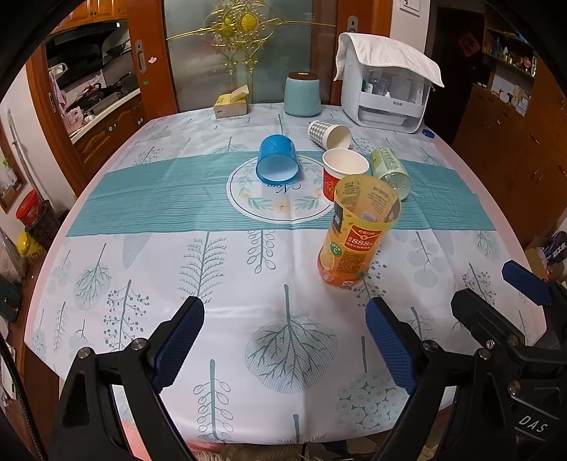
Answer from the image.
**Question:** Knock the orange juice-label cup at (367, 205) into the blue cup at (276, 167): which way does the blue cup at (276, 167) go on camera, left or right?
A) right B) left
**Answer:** B

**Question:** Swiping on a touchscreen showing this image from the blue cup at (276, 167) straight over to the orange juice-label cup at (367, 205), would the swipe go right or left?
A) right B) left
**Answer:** A

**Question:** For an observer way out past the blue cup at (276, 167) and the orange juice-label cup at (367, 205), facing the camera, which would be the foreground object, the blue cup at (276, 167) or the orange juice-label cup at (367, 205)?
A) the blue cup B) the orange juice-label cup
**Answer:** A

